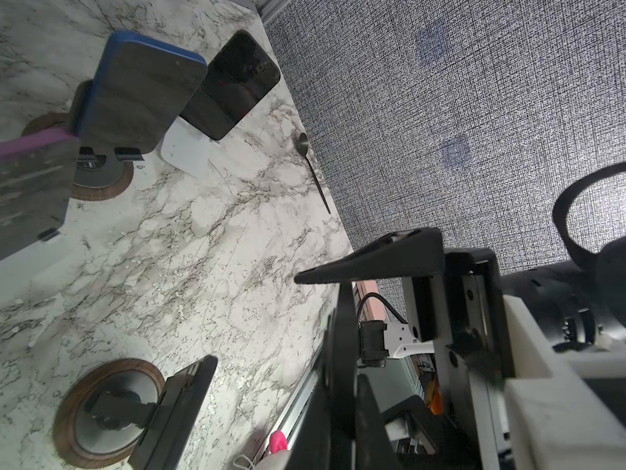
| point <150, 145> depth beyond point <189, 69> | 77 millimetres |
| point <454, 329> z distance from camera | 144 millimetres |
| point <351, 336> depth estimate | 83 millimetres |
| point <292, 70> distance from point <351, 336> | 820 millimetres |
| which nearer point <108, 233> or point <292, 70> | point <108, 233> |
